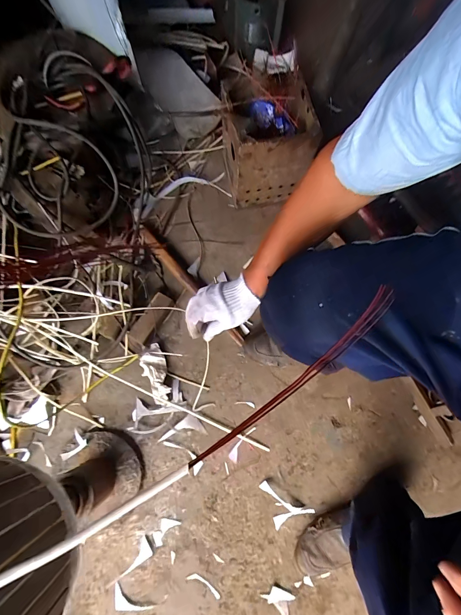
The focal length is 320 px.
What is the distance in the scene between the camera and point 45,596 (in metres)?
0.29

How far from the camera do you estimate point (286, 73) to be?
670 millimetres

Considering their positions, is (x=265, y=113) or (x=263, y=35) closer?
(x=265, y=113)

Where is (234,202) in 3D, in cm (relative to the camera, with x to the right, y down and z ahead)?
(1.0, -28.7, 86.9)

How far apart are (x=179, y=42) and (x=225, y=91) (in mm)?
318

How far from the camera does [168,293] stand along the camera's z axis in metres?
0.81

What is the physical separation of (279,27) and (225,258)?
0.61m

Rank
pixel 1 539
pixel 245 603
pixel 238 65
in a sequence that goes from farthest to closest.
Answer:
pixel 238 65 → pixel 245 603 → pixel 1 539

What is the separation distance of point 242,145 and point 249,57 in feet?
1.34

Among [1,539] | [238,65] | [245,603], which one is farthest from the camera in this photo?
[238,65]

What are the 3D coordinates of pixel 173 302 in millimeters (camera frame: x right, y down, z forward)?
(-143, -13, 795)

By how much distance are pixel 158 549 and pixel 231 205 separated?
2.789 ft

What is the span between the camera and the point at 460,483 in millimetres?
720

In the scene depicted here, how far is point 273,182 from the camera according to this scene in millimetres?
786

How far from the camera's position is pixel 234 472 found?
0.72m

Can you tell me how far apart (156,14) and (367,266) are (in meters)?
0.85

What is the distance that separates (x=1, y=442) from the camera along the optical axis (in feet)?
2.38

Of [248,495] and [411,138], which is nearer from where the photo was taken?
[411,138]

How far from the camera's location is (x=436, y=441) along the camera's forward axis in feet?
2.46

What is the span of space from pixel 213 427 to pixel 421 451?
492mm

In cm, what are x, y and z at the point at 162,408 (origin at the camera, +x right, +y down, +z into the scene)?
(-15.9, 23.7, 74.9)

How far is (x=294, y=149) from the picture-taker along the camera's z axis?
2.231 ft

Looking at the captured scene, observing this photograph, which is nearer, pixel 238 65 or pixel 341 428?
pixel 341 428
